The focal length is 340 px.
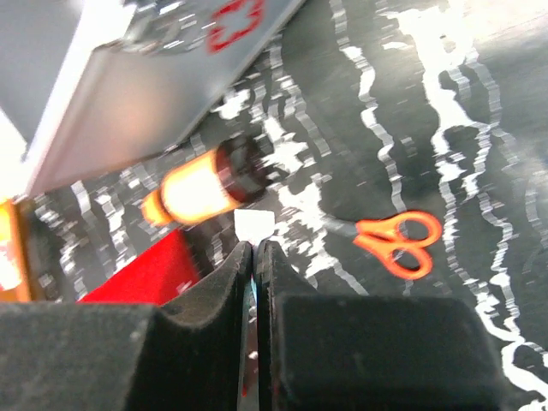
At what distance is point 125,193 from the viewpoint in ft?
1.054

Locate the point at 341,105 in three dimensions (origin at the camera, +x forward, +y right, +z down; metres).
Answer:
(0.197, 0.039, -0.060)

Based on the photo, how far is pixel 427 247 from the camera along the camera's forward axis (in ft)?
0.663

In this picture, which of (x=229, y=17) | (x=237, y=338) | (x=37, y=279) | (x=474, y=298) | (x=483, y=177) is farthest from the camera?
(x=37, y=279)

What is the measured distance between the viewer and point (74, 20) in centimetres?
25.4

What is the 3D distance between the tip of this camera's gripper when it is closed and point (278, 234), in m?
0.103

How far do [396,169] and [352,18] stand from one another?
8.5cm

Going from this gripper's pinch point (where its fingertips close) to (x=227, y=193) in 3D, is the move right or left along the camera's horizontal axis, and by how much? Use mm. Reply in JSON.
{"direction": "left", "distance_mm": 21}

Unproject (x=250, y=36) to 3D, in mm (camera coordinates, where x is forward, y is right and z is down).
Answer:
(182, -13, -94)

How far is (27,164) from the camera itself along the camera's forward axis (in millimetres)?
158

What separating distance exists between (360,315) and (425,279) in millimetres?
200

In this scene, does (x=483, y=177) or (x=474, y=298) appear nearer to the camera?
(x=483, y=177)

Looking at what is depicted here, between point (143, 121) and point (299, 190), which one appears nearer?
point (143, 121)

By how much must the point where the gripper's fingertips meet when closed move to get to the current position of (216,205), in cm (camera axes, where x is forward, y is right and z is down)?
(6.7, -2.9, -1.9)

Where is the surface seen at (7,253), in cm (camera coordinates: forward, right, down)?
(45.3, -36.4, 6.1)

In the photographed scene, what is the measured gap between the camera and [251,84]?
21.9cm

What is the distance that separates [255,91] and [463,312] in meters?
0.208

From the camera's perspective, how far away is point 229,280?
9.5cm

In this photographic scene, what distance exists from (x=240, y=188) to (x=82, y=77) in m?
0.104

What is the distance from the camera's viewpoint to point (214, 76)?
199 mm

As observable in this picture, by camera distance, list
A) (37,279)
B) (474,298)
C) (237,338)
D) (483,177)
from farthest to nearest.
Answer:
1. (37,279)
2. (474,298)
3. (483,177)
4. (237,338)

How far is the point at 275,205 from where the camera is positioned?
0.244 metres

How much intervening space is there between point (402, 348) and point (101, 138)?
0.607 ft

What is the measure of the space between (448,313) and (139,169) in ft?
0.996

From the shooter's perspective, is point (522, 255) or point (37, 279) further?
point (37, 279)

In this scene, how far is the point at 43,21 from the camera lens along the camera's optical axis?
232mm

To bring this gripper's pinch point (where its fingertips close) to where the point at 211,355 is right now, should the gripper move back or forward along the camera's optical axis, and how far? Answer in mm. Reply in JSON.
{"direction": "back", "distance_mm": 97}
